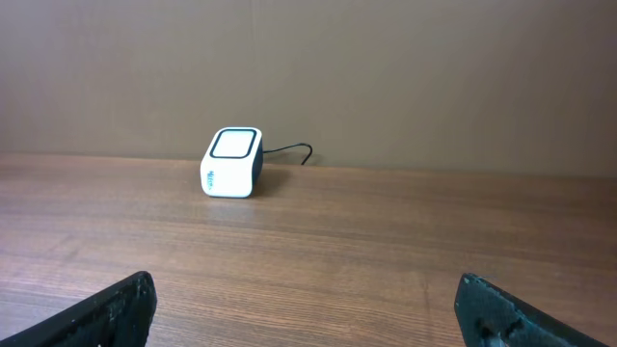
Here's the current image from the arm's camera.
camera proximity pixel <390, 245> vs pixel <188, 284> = pixel <188, 284>
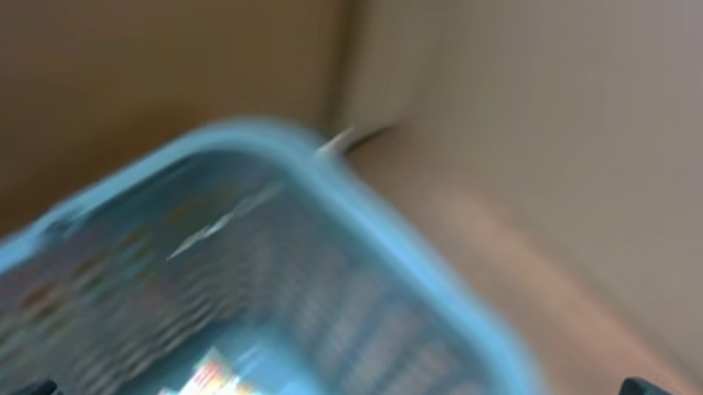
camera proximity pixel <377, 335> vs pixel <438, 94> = pixel <377, 335>
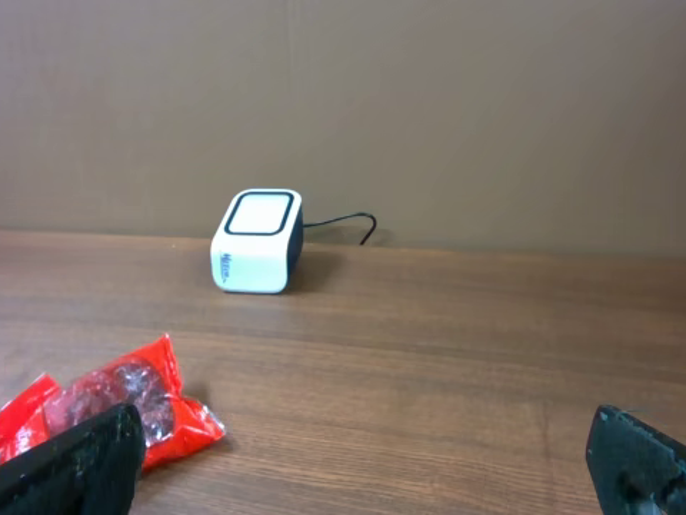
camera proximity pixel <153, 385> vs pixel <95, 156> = pixel <153, 385>
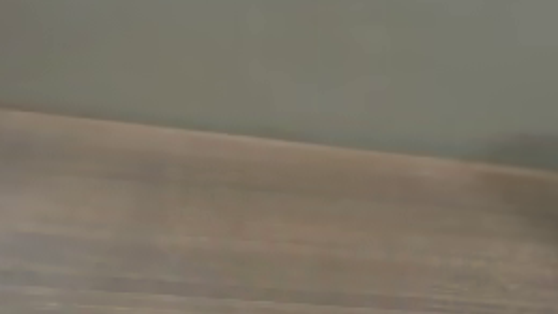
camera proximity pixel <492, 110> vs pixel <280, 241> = pixel <280, 241>
